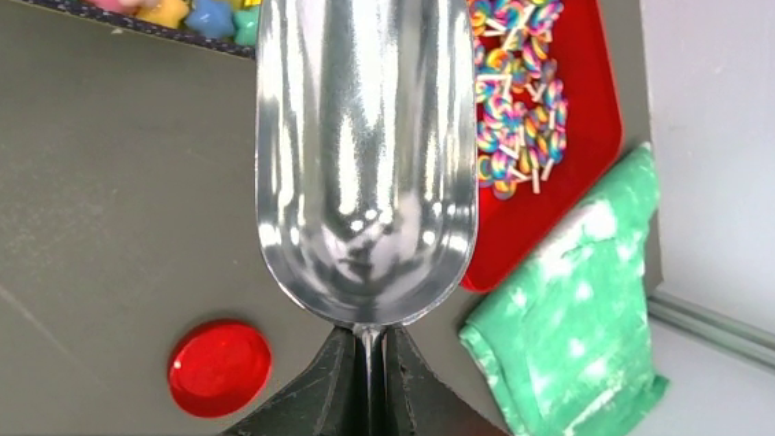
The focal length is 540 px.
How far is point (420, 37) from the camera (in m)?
0.112
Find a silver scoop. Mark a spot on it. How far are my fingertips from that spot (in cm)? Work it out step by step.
Where the fingertips would meet: at (373, 336), depth ≈ 14.9 cm
Silver scoop: at (366, 189), depth ≈ 11.5 cm
Forward = object depth - fingertip depth = 11.5 - 14.9 = -3.4 cm
Right of the fingertips ≈ -0.1 cm
Down from the fingertips ≈ -3.6 cm
Straight-line distance = √(forward² + right² + down²) = √((-3.4)² + (-0.1)² + (-3.6)²) = 5.0 cm
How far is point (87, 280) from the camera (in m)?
0.284
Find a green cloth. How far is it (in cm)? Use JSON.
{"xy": [558, 340], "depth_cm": 52.1}
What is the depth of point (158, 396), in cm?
33.0
